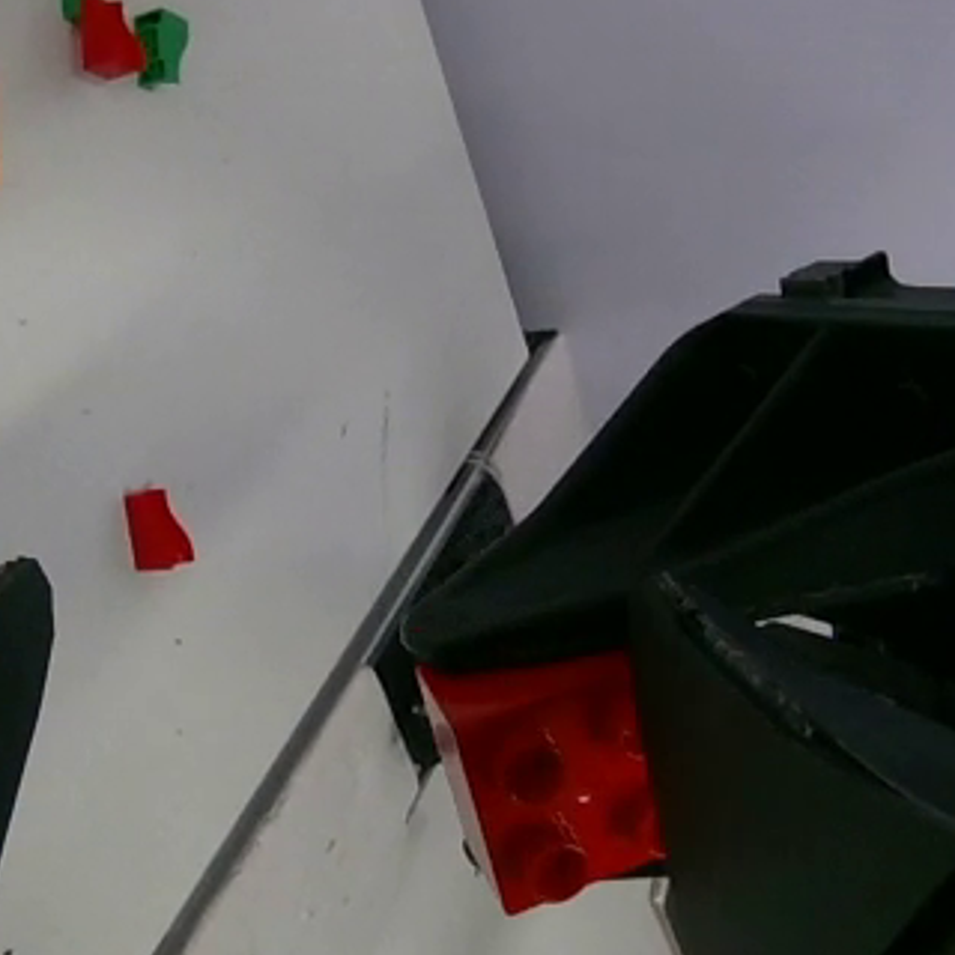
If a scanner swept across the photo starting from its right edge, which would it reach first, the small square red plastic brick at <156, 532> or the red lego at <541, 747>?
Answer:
the red lego
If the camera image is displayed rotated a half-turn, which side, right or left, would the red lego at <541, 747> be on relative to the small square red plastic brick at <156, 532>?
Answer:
left
